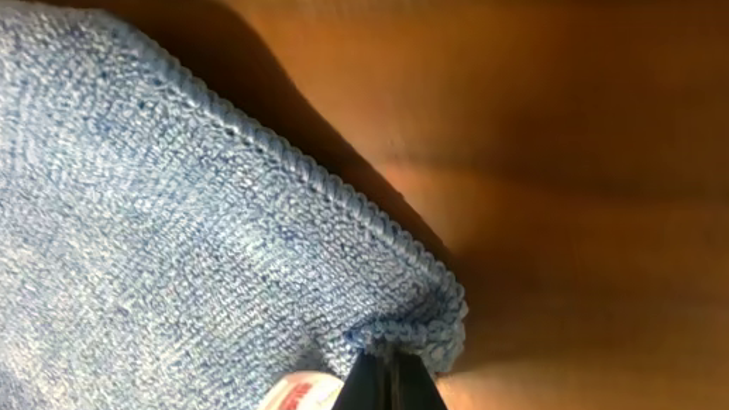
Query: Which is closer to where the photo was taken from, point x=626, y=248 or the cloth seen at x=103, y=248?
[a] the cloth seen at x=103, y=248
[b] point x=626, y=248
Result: b
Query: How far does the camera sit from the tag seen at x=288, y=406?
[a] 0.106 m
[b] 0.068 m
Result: a
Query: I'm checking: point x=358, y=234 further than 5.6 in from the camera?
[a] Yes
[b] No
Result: b
